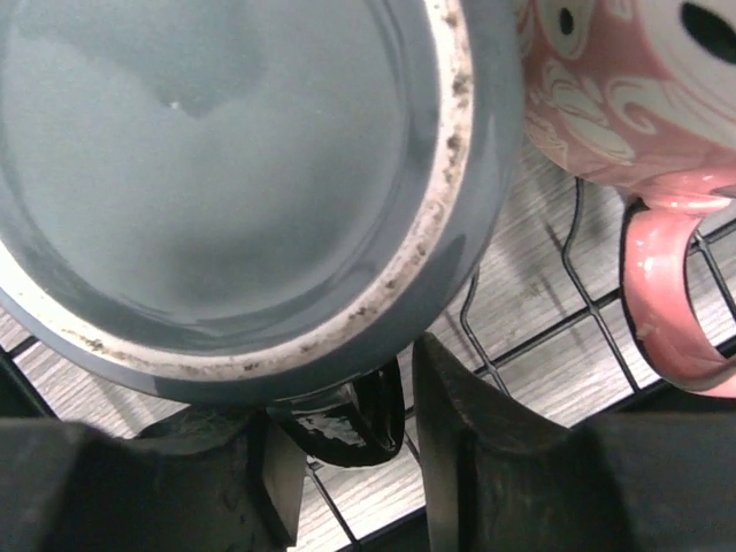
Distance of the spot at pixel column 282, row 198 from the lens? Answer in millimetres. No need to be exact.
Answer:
I'd estimate 81 millimetres.
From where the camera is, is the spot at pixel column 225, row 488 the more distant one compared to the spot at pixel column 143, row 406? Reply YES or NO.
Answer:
NO
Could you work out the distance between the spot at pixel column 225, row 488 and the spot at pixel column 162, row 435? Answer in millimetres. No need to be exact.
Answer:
Somewhere around 21 millimetres.
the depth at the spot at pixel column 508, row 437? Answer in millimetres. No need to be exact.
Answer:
The depth is 72 millimetres.
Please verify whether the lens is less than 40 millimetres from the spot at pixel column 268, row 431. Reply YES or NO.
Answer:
NO
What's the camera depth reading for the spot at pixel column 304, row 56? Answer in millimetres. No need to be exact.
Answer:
Somewhere near 77 millimetres.
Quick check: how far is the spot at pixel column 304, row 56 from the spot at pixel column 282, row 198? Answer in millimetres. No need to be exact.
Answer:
The distance is about 22 millimetres.
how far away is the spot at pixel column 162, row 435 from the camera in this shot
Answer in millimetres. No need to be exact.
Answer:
About 76 millimetres from the camera.
